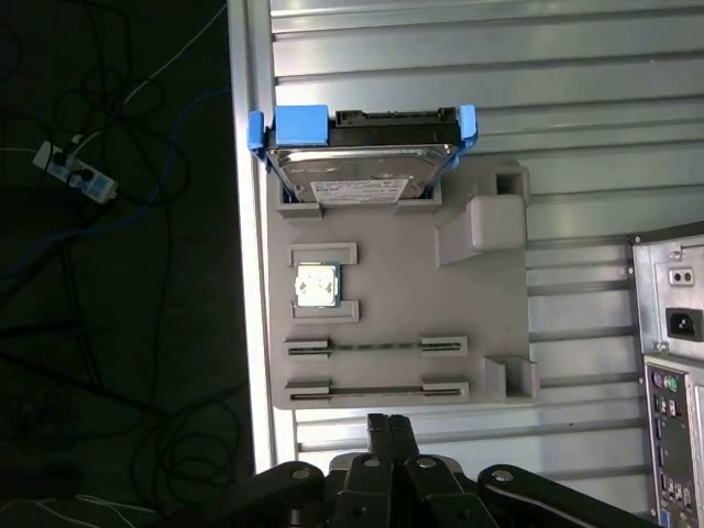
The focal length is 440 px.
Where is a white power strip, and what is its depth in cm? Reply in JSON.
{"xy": [76, 174], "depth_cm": 117.9}
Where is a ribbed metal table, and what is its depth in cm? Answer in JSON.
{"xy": [440, 55], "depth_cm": 38.1}
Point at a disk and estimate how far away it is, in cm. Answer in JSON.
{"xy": [362, 165], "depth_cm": 23.9}
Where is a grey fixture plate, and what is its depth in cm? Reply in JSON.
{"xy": [395, 275], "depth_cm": 36.7}
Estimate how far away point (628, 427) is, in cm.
37.0
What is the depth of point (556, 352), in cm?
37.2
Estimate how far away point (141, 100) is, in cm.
121.9
